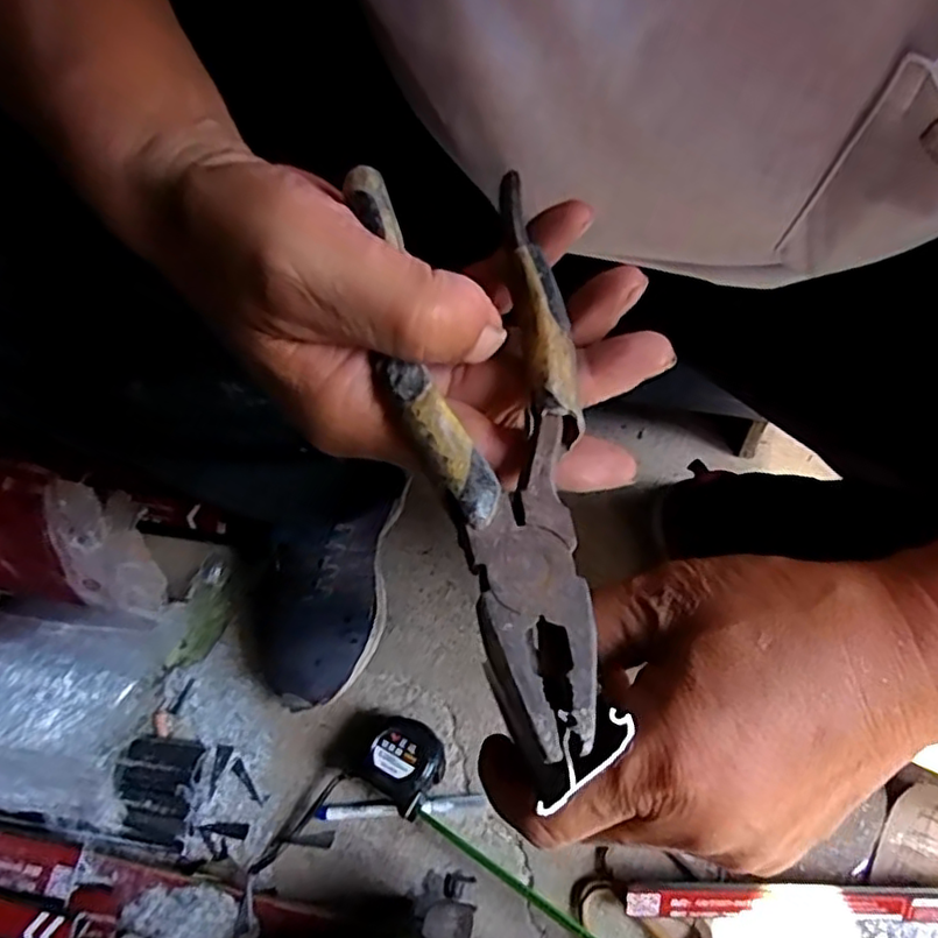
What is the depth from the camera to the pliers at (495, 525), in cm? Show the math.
Edge pixels: (359, 166), (574, 770)
Actual size parallel to the image plane ≈ 18.8 cm
Size in pixels = √((574 − 359)² + (770 − 166)²) = 641 px
Focal length ≈ 730 px
Distance from the camera = focal length × actual size ÷ size in pixels = 730 × 18.8 ÷ 641 = 21.4 cm
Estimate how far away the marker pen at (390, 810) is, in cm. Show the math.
Edge pixels: (314, 813), (487, 802)
Actual size parallel to the image plane ≈ 14.4 cm
Size in pixels = √((487 − 314)² + (813 − 802)²) = 173 px
Distance from the camera = focal length × actual size ÷ size in pixels = 730 × 14.4 ÷ 173 = 60.8 cm
